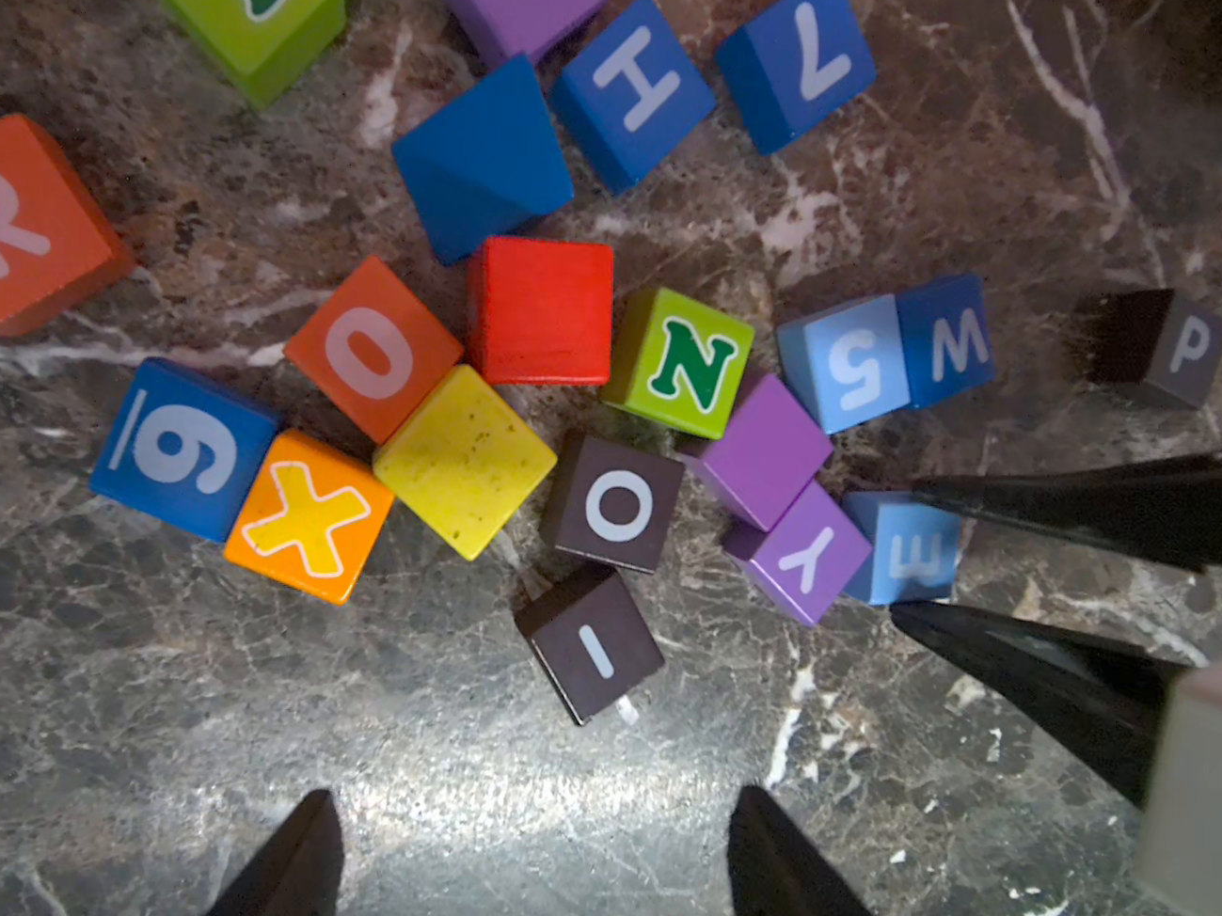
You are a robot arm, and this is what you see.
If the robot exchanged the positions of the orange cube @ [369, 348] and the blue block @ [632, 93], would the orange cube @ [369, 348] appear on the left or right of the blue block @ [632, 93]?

right

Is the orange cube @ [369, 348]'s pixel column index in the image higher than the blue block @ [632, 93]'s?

no

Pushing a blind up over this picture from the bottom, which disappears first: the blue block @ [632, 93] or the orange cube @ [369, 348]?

the orange cube

